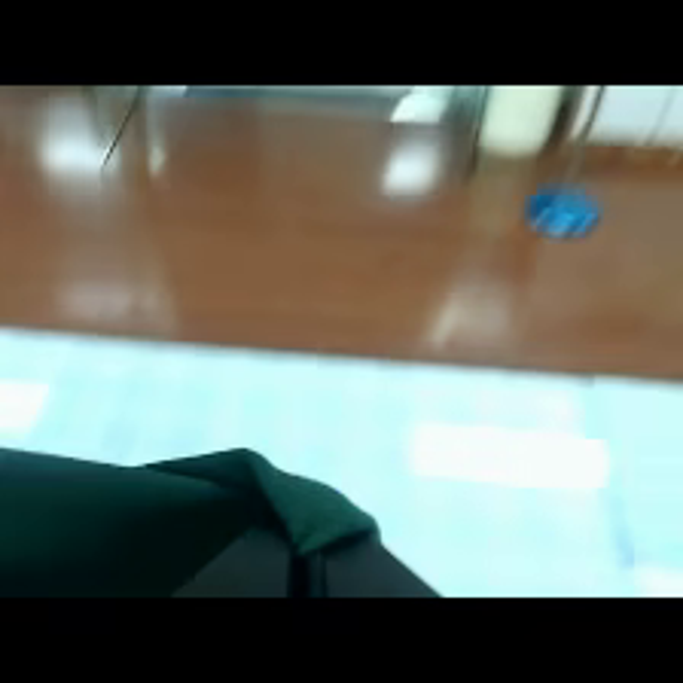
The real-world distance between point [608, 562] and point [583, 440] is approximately 6.2 inches.
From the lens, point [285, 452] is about 31.8 inches away.
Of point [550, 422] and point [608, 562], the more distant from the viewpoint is point [550, 422].
